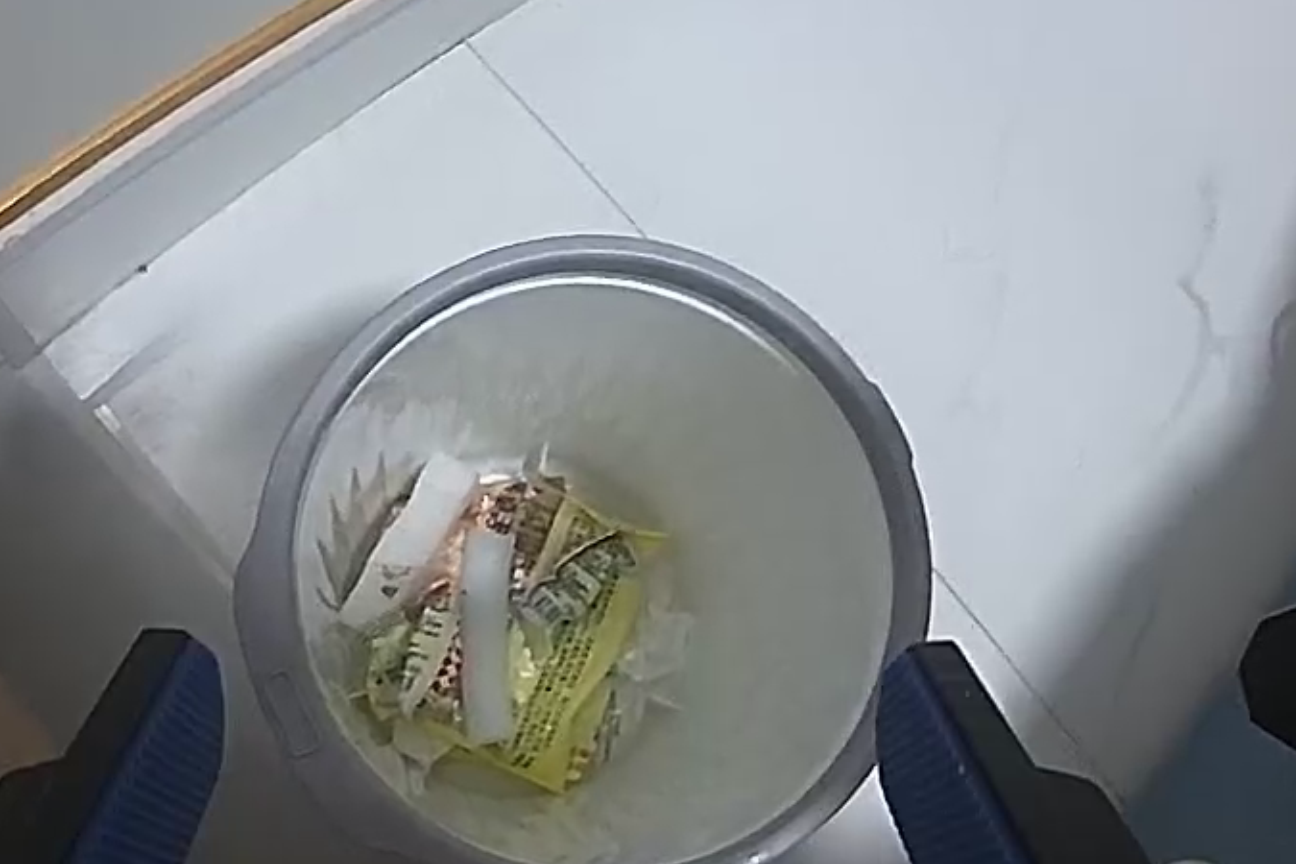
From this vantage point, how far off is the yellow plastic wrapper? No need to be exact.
I'd say 52cm.
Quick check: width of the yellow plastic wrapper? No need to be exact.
My estimate is 12cm.
